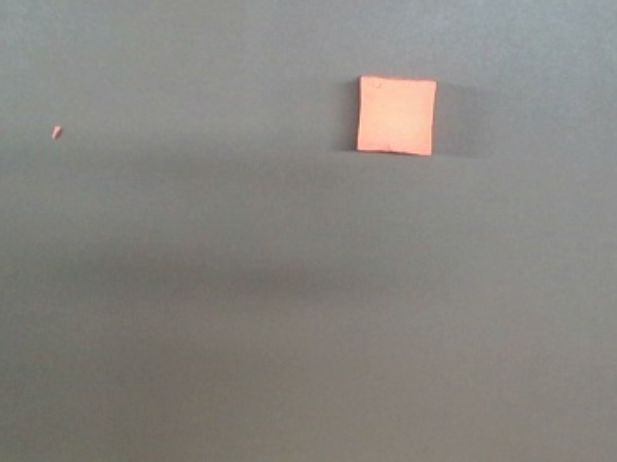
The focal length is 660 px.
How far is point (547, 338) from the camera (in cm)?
65.3
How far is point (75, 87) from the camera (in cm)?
60.4
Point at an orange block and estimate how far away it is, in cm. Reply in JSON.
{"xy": [397, 104], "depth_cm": 53.8}
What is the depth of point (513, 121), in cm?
59.3
